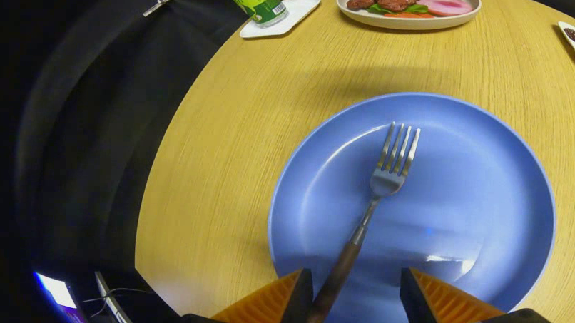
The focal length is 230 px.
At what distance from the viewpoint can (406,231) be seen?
13.9 cm

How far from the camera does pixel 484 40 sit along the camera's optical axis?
0.533ft

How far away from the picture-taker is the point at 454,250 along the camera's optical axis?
116mm

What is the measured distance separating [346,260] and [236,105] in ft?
0.80

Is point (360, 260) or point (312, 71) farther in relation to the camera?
point (312, 71)

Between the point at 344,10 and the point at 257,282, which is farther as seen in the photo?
the point at 344,10

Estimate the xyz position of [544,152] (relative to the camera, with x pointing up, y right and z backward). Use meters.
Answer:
(0.017, 0.199, -0.101)

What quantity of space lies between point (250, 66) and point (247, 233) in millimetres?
261

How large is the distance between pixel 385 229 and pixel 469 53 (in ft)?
0.74

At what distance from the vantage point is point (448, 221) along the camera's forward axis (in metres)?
0.13

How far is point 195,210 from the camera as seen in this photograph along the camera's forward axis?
26.2 cm

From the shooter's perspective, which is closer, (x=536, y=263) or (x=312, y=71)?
(x=536, y=263)

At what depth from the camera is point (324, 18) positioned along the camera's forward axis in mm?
301

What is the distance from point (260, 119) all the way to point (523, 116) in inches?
10.39

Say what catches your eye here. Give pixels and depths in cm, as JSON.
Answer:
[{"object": "blue plate", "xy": [465, 203], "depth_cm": 12.3}, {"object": "fork", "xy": [374, 200], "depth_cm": 15.4}]

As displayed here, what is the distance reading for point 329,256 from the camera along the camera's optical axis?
0.516ft

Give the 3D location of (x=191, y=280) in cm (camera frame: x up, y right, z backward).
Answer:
(-15.7, -13.2, -23.7)

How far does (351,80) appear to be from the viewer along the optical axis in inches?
8.66
